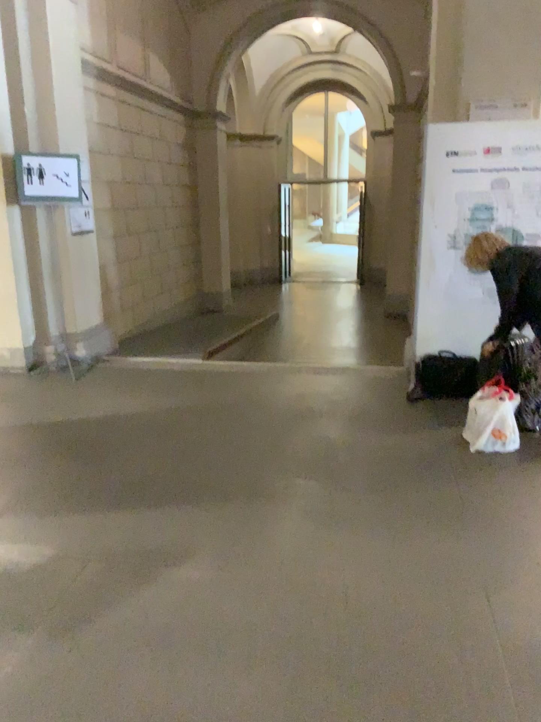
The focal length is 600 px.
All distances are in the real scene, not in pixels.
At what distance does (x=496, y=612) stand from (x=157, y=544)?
4.57 ft

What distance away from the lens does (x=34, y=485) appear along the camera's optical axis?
3209 mm

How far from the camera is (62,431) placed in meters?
3.94

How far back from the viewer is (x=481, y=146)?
4.15 m

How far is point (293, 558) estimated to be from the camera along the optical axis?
254 cm

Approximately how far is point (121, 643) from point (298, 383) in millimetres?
2983

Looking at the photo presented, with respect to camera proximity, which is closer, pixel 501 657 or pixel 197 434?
pixel 501 657

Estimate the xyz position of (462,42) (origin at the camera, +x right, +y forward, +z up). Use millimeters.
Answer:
(1333, 4219, 2214)

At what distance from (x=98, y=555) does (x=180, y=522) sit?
1.35 feet

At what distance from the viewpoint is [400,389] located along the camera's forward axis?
469 cm

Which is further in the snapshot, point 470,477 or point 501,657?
point 470,477

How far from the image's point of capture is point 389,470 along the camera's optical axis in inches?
131

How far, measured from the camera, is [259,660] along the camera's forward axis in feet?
6.51

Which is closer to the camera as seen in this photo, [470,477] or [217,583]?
[217,583]

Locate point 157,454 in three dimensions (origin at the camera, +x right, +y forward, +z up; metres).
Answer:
(-0.68, 3.60, -0.57)

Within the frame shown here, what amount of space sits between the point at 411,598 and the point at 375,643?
29cm

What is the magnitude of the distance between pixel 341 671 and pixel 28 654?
104 centimetres

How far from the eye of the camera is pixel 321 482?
10.6 feet

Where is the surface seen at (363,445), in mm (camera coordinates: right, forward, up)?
(562, 3688, -530)

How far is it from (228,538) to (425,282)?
8.58ft

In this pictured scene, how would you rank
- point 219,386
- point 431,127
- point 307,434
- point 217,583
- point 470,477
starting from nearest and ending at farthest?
1. point 217,583
2. point 470,477
3. point 307,434
4. point 431,127
5. point 219,386

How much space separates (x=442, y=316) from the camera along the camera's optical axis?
14.8 ft

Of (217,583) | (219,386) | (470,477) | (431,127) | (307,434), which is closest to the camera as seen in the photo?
(217,583)
